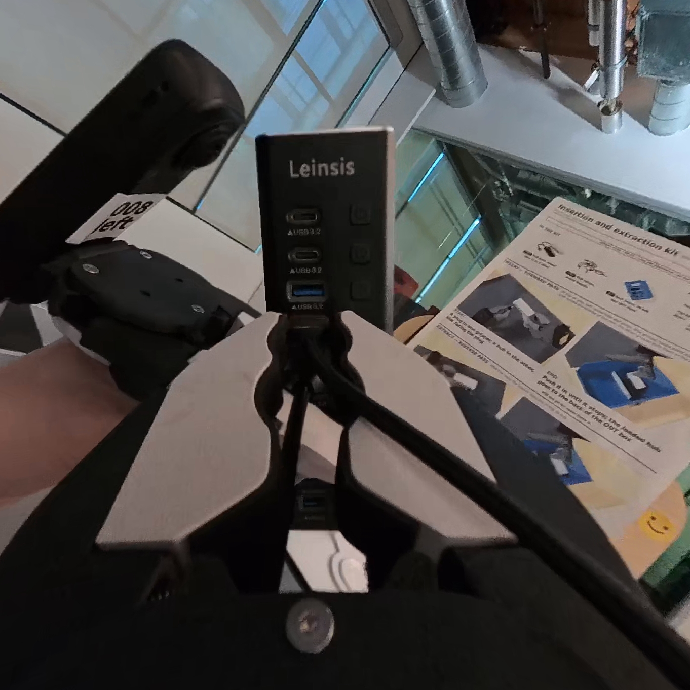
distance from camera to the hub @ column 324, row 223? 14.6 cm.
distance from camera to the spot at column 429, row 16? 260.0 cm.
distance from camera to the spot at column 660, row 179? 250.1 cm.
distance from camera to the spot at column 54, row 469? 14.5 cm.
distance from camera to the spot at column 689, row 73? 206.3 cm.
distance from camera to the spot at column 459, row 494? 7.3 cm.
